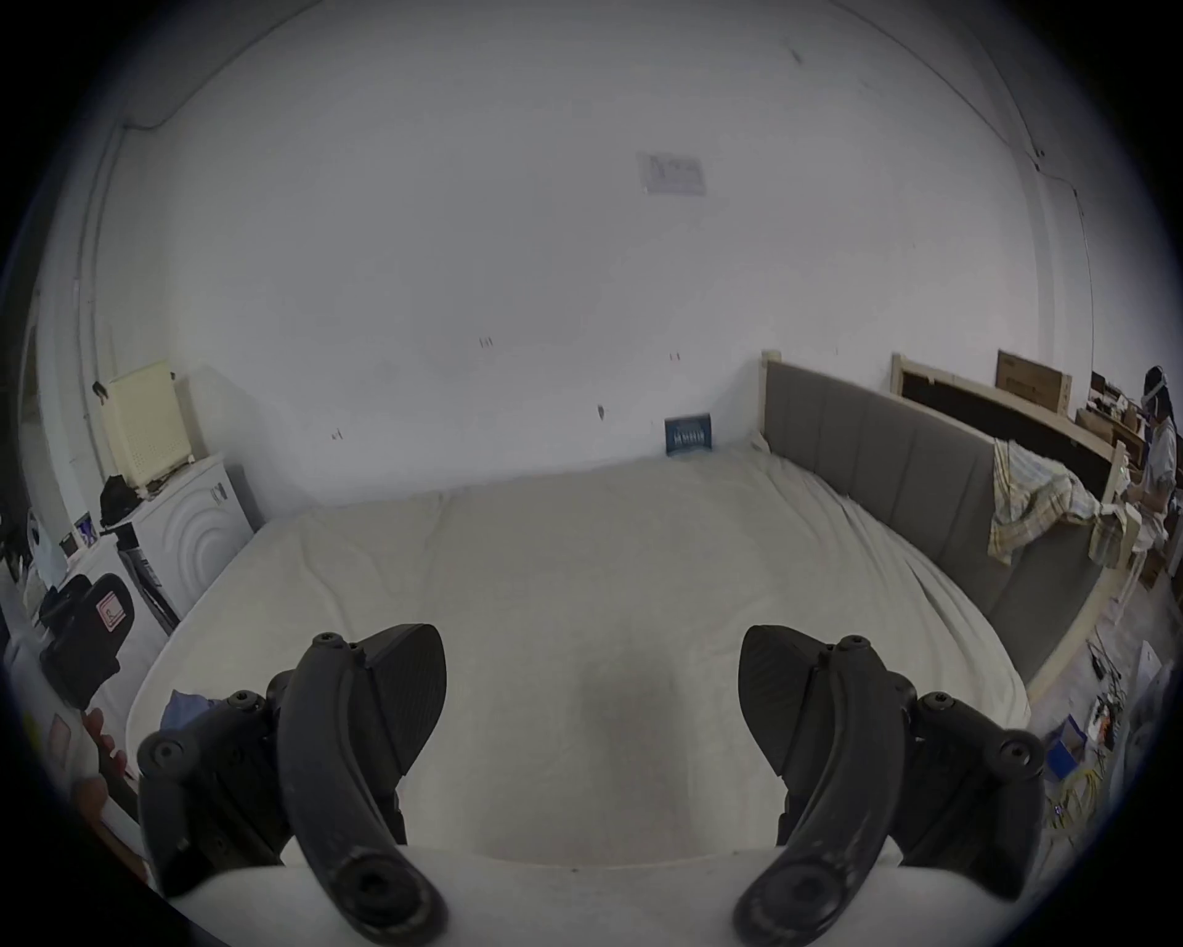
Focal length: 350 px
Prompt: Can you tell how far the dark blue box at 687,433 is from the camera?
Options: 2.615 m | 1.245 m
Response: 1.245 m

